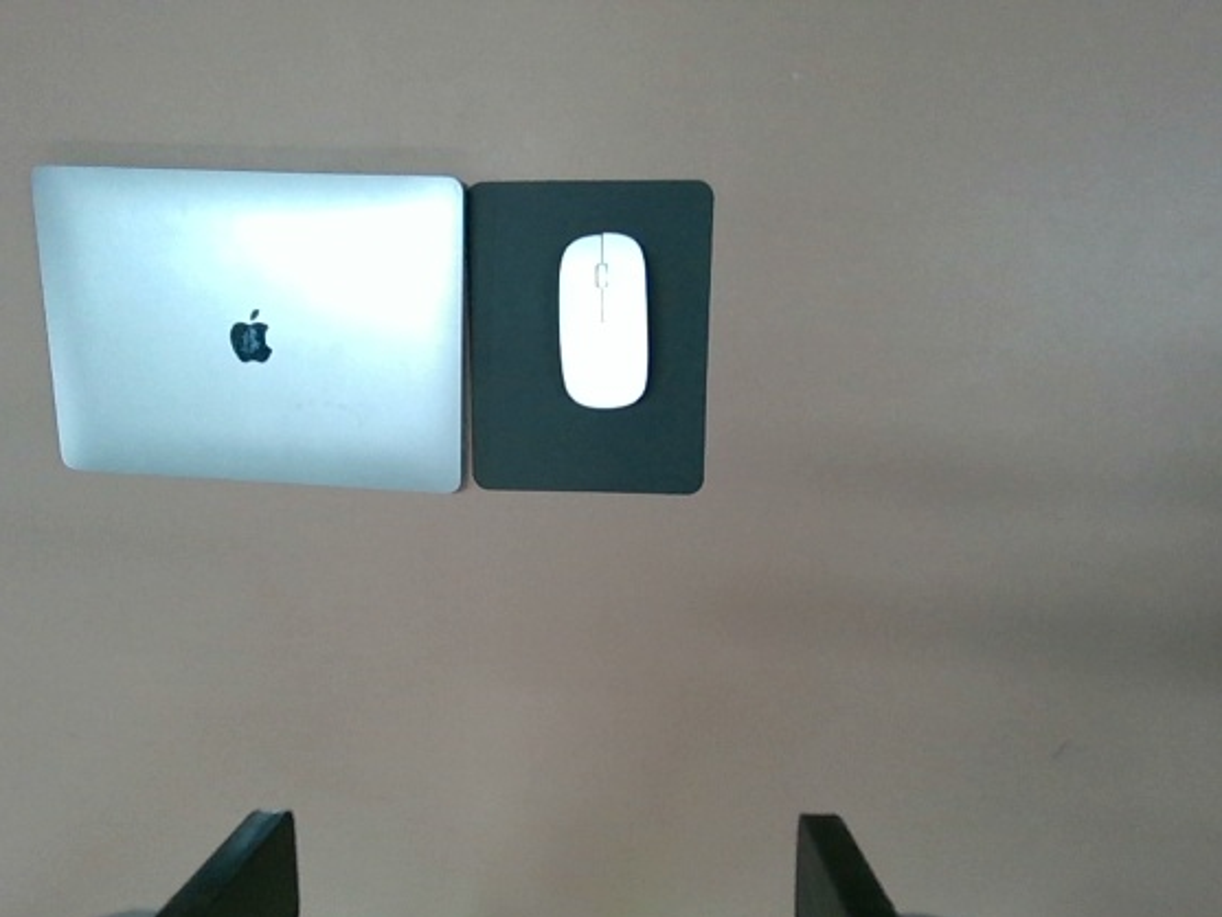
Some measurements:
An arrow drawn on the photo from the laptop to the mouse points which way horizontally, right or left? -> right
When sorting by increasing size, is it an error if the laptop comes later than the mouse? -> no
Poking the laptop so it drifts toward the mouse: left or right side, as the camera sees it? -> left
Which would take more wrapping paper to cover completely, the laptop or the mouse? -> the laptop
